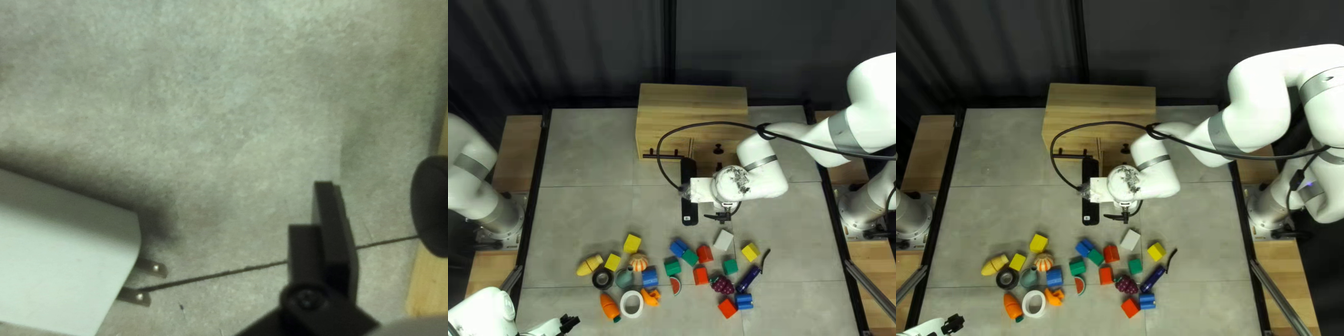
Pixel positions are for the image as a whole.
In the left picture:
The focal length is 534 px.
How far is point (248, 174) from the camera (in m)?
0.184
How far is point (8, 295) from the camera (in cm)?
15.1
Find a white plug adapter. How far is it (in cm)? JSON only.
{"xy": [28, 250], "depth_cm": 14.6}
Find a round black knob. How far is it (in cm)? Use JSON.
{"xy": [444, 205], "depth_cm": 16.4}
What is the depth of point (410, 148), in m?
0.199
